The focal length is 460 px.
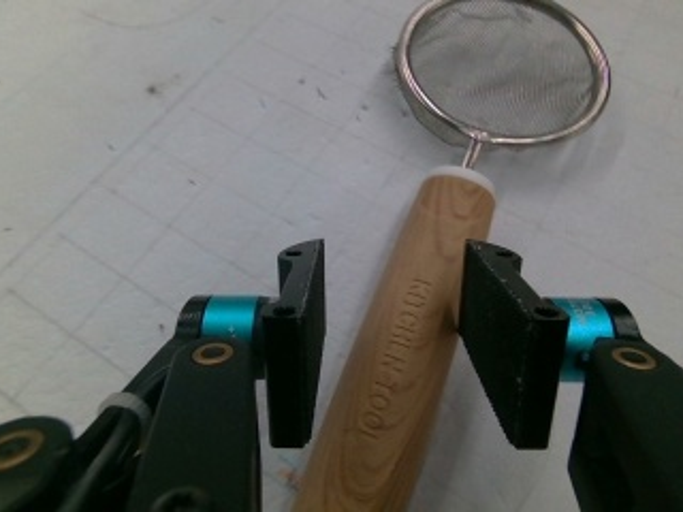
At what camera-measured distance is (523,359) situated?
71mm

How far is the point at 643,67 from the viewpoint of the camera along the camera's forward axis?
17.5cm

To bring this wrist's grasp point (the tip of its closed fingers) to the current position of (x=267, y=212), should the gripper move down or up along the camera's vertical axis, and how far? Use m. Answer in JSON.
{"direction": "up", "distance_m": 0.021}

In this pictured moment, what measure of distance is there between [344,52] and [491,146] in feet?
0.228

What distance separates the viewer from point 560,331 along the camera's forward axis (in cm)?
6.9

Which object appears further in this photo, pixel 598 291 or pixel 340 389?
pixel 598 291

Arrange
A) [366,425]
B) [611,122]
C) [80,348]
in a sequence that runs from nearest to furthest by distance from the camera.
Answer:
1. [366,425]
2. [80,348]
3. [611,122]

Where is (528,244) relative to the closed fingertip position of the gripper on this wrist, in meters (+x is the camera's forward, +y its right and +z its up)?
(0.026, 0.045, 0.011)

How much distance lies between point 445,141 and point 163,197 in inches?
3.69

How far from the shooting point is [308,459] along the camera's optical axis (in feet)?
0.349

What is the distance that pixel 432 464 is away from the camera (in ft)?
0.366

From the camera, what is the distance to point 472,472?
0.363ft

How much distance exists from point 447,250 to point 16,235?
12.5 cm

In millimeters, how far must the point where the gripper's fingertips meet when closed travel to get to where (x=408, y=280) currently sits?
9

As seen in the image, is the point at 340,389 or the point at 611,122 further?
the point at 611,122

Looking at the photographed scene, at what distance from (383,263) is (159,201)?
0.236 feet

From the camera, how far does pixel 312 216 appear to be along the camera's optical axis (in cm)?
14.3

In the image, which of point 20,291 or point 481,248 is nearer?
point 481,248

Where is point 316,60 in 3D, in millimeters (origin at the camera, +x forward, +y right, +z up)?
(174, -9, 73)

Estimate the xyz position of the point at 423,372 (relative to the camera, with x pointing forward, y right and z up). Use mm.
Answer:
(109, 19, -27)

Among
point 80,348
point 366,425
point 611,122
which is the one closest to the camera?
point 366,425

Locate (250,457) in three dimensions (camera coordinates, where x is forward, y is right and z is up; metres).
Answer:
(0.049, -0.010, -0.022)

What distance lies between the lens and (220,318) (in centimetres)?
7.9

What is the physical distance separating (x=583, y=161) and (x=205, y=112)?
13.0cm

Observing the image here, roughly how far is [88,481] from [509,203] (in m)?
0.131

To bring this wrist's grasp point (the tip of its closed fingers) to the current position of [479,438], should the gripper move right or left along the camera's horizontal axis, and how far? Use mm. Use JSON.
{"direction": "right", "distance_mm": 22}

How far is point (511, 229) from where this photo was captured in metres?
0.141
